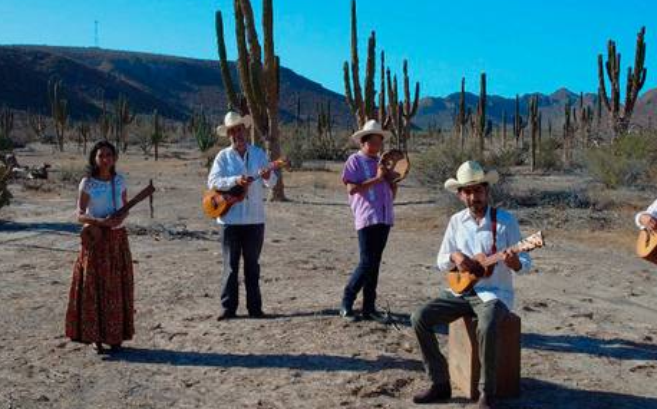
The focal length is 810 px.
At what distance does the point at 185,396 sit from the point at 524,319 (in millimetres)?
3253

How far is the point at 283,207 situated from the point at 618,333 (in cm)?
1022

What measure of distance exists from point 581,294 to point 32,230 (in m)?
8.27

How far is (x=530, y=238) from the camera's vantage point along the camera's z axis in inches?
178

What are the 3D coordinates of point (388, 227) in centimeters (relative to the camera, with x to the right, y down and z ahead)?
(47, 18, 650)

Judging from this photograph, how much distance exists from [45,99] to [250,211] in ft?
252

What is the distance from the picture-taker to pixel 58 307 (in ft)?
23.7

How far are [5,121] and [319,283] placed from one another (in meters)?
46.4

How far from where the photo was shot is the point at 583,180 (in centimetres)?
2017

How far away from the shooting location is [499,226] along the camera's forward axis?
4769 millimetres

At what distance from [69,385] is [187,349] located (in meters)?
1.07

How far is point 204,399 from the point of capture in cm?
493

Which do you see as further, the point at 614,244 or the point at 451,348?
the point at 614,244

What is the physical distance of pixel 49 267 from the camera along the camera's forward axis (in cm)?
928

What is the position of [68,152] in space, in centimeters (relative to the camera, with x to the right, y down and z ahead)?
(-1279, -254, 3902)

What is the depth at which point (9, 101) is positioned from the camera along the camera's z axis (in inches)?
2875

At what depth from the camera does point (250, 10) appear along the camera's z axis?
1777cm

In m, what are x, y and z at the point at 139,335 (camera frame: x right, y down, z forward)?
(-1.51, 1.05, 6.39)

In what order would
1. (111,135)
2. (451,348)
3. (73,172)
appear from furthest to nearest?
1. (111,135)
2. (73,172)
3. (451,348)

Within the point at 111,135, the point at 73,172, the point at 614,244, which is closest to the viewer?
the point at 614,244

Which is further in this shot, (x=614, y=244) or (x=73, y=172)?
(x=73, y=172)

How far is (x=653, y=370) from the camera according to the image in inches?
217

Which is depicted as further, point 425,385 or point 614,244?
point 614,244
